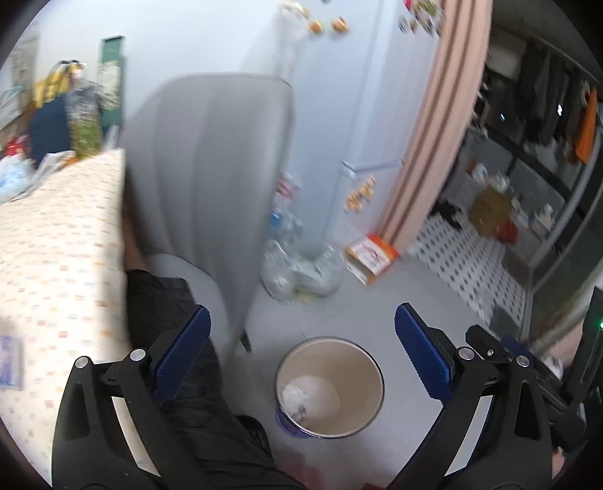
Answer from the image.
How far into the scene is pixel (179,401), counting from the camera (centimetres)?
22.6 cm
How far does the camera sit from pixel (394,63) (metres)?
0.567 m
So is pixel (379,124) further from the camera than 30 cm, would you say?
Yes
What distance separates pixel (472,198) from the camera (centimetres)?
210.2 cm
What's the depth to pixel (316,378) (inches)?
24.6 in
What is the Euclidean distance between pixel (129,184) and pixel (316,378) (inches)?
29.9 in
